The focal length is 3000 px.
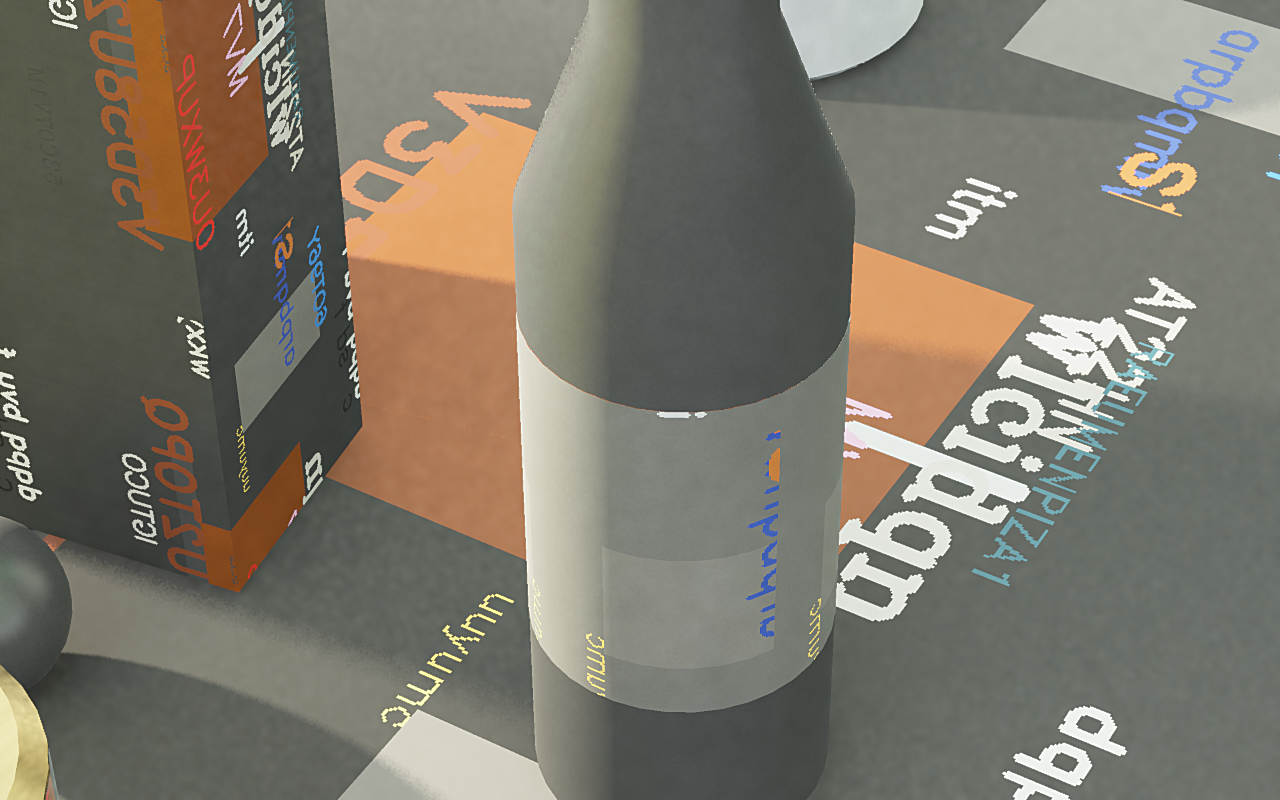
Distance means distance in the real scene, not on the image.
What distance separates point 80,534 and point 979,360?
0.694ft

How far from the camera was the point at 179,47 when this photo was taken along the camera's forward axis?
0.558 m

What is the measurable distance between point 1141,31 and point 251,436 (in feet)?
0.982

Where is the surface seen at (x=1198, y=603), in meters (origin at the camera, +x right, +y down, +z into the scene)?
(0.120, 0.044, 0.643)

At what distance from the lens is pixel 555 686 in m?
0.579

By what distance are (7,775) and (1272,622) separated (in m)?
0.292

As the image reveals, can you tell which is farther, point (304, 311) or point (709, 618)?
point (304, 311)

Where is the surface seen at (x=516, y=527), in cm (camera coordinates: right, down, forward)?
(-2.7, 2.8, 66.2)

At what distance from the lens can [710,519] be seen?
53.3 cm

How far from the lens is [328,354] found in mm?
659

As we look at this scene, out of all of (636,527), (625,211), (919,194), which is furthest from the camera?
(919,194)

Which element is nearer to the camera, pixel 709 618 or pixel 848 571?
pixel 709 618

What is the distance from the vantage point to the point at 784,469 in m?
0.533

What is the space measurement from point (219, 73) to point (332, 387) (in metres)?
0.108

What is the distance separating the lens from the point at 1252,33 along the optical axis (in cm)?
80.7

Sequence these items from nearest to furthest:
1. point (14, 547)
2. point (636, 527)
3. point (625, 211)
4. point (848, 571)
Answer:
point (625, 211) < point (636, 527) < point (14, 547) < point (848, 571)

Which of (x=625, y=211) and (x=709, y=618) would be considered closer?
(x=625, y=211)

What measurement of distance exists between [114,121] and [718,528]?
142 mm

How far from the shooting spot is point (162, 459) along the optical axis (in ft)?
2.062

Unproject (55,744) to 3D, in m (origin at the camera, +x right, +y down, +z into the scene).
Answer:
(-0.120, 0.071, 0.614)

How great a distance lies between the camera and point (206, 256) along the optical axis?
23.26 inches

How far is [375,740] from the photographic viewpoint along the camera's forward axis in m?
0.614

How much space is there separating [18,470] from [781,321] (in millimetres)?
215
